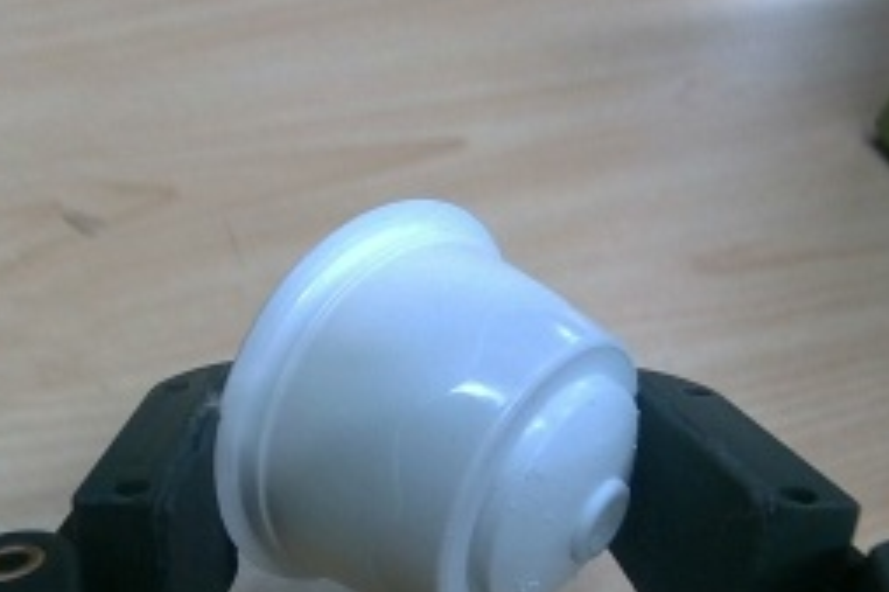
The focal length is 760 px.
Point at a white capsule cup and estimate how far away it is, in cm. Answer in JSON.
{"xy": [425, 429], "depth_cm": 7.9}
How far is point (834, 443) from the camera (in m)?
0.142
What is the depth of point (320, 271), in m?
0.089
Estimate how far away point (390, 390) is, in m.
0.081
